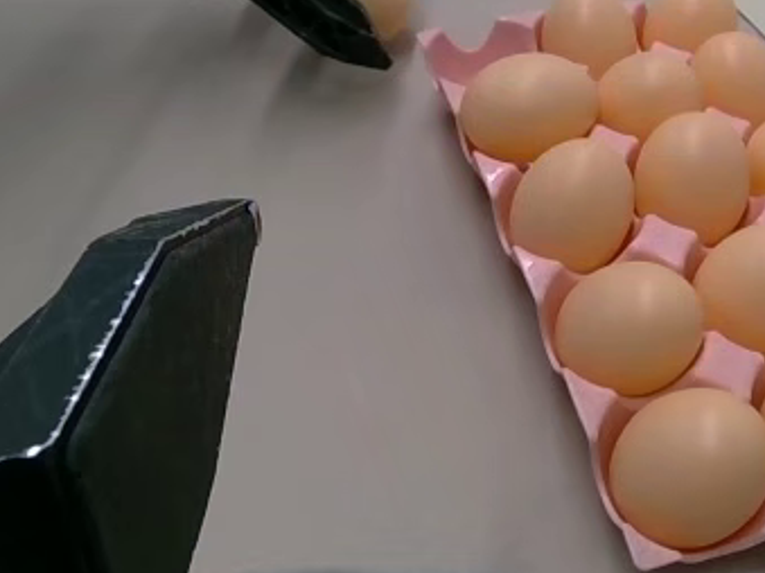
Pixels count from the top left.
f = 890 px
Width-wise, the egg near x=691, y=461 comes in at 40 mm.
